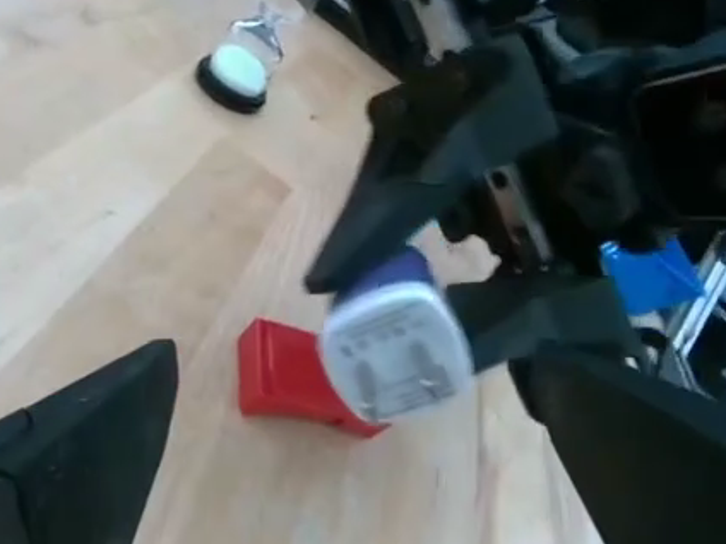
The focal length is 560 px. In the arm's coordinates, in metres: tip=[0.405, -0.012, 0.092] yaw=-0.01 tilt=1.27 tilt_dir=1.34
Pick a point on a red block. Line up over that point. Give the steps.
Red block: pixel (286, 389)
Spot straight below the gripper: (158, 526)
Offset right in the image ≈ 0.032 m
Offset up in the image ≈ 0.049 m
Image right, in the arm's axes = (cos(yaw), sin(yaw)) = (cos(-0.01), sin(-0.01)) = (1.000, -0.010)
Image up, in the arm's axes = (-sin(yaw), cos(yaw)) = (0.010, 1.000)
Move = offset right · image right + offset up · image up = 0.032 · (1.000, -0.010) + 0.049 · (0.010, 1.000) = (0.032, 0.049) m
Target = tip + move = (0.405, -0.012) + (0.032, 0.049) = (0.437, 0.037) m
Distance to move = √(0.032² + 0.049²) = 0.059 m
Lined up before the move (within 0.02 m)? 0.059 ≥ 0.02, so no
